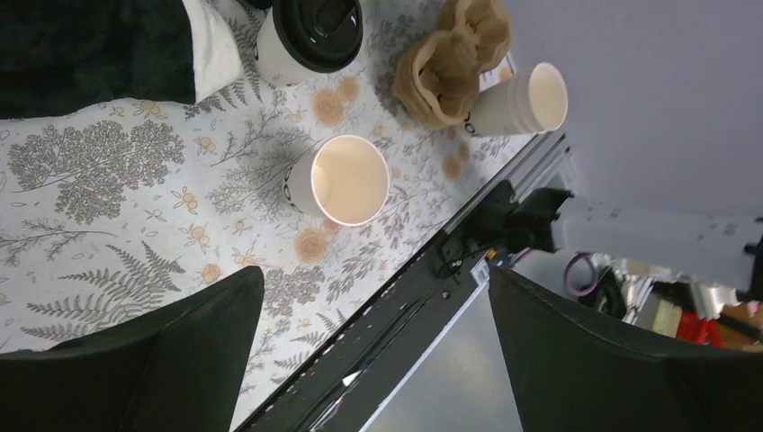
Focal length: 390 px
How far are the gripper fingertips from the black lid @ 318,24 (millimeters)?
Distance from the claw tips to the black lid @ 318,24 is estimated at 275 mm.
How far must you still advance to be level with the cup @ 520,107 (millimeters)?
The approach depth from the fingertips to the cup @ 520,107 is about 352 mm.
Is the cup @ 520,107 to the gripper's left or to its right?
Aligning the TCP with the cup @ 520,107 requires a shift to the right.
